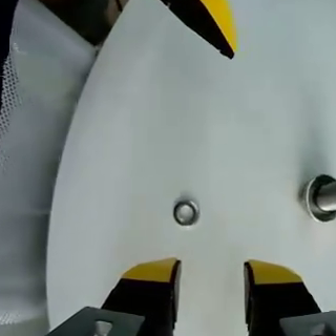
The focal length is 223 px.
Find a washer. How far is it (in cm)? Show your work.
Location: (186, 214)
Edge pixels: (186, 198), (186, 226)
Size in pixels = 226 - 198 = 28 px
Physical size ≈ 2.0 cm
Distance from the camera = focal length · physical size / size in pixels = 223 · 2.0 / 28 = 15.9 cm
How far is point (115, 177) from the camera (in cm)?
16.5
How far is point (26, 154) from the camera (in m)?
0.164
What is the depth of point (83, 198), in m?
0.161
